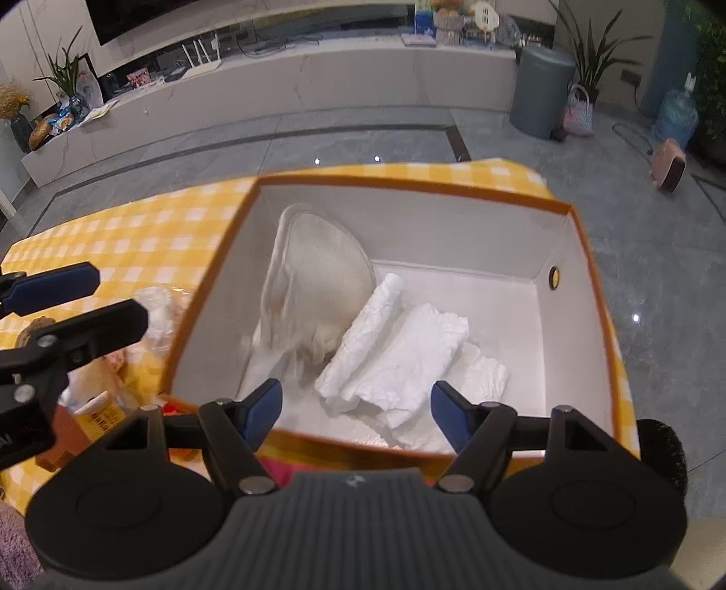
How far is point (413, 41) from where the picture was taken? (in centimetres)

Roughly 113.9 centimetres from the viewpoint.

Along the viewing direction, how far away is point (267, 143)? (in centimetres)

It's 125.5 centimetres away.

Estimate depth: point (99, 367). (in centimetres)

I'd estimate 23.0 centimetres.

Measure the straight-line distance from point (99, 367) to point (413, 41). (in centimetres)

About 158.6 centimetres, straight-line.

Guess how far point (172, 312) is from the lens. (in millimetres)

Around 234 millimetres.

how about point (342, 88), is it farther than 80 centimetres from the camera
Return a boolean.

true

